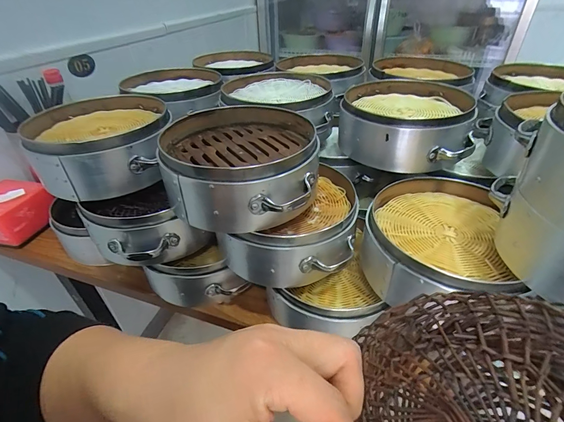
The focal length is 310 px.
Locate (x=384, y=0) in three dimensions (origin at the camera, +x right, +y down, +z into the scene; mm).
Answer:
(486, -997, 1479)

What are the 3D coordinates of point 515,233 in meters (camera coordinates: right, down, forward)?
(0.234, 0.023, 0.313)

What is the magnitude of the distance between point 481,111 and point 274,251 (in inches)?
20.03

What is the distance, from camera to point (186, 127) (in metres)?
0.427

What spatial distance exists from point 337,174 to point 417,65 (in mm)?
455

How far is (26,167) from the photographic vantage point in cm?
61.0

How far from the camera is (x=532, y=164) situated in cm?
28.9

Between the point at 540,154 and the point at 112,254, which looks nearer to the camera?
the point at 540,154

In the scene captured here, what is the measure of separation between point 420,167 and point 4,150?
0.729 meters

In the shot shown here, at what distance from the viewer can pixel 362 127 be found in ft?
1.510

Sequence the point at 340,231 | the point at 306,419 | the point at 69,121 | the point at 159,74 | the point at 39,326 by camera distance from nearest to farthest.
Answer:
the point at 306,419
the point at 39,326
the point at 340,231
the point at 69,121
the point at 159,74

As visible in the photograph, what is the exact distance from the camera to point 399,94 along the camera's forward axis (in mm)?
567

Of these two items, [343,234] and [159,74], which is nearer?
[343,234]

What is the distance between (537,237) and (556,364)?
206 mm

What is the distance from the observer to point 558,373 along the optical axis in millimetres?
135

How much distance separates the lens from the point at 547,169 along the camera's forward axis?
0.275 metres

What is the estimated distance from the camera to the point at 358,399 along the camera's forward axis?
0.160 meters

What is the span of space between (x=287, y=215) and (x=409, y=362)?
197mm

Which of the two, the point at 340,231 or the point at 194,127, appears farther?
the point at 194,127

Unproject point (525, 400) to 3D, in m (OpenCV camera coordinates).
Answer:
(0.104, 0.081, 0.133)

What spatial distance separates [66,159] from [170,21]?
2.878 feet

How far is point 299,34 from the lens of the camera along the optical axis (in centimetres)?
200.6

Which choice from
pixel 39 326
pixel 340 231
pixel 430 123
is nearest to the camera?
pixel 39 326
